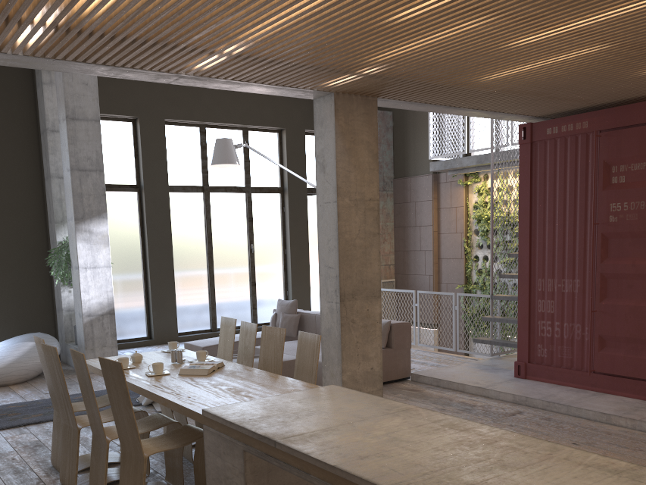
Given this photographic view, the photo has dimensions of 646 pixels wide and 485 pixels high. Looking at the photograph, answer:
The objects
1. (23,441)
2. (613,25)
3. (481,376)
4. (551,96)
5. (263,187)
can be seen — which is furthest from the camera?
(263,187)

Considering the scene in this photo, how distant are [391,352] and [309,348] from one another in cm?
359

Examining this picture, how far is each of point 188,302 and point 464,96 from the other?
8.11 metres

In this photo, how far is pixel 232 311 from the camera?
13881 millimetres

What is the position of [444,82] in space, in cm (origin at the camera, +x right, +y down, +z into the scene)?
(108, -140, 616)

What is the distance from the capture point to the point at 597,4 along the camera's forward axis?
168 inches

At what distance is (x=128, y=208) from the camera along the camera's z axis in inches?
498

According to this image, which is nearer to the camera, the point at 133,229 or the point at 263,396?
the point at 263,396

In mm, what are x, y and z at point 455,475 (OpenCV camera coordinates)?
(560, 978, 2709)

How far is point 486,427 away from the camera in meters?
3.40

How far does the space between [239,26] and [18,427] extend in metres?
5.07

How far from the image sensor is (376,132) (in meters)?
6.67

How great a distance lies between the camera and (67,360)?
1079 centimetres

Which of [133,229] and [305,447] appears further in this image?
[133,229]

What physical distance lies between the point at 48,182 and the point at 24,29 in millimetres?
7212

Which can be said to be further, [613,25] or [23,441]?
[23,441]

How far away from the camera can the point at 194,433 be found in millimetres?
4624

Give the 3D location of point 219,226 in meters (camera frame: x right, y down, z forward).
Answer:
(-2.13, -0.32, 13.75)

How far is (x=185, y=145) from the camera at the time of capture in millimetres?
13374

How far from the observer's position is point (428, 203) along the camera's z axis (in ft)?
45.0

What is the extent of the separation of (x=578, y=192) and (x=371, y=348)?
306 cm

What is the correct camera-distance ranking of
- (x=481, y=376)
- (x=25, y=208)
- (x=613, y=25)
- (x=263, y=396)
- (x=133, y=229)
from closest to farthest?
(x=263, y=396) → (x=613, y=25) → (x=481, y=376) → (x=25, y=208) → (x=133, y=229)

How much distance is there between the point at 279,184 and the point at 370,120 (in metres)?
8.13
